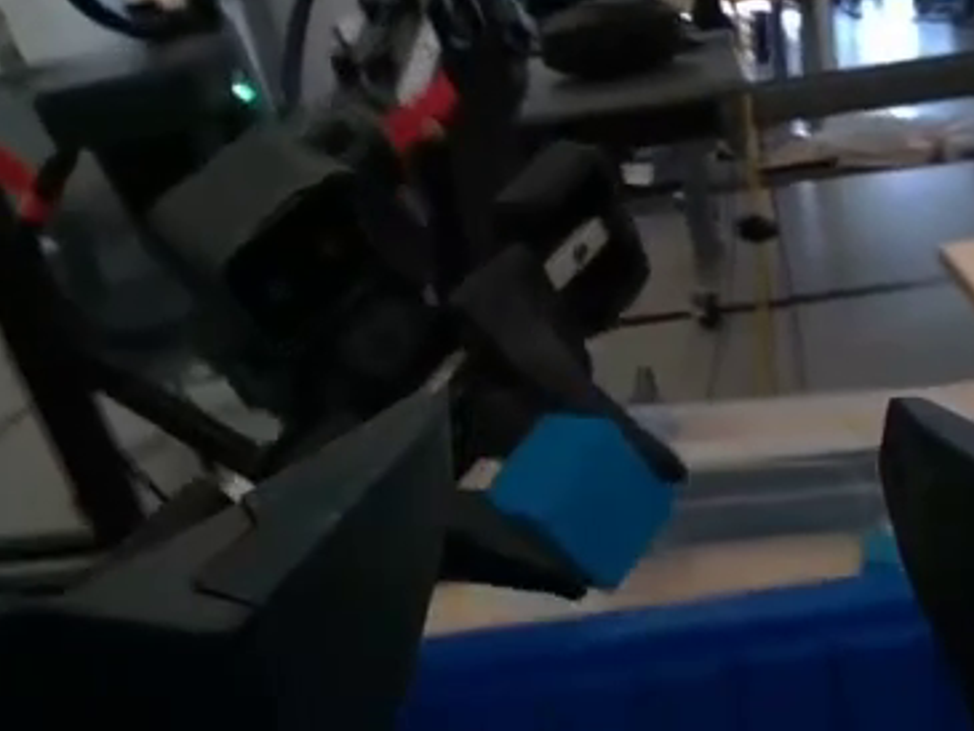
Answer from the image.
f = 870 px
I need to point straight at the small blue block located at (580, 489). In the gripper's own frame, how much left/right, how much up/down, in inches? It's 0.5in left and 2.5in down.
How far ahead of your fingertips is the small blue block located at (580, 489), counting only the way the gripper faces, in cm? About 8.0cm, forward only.
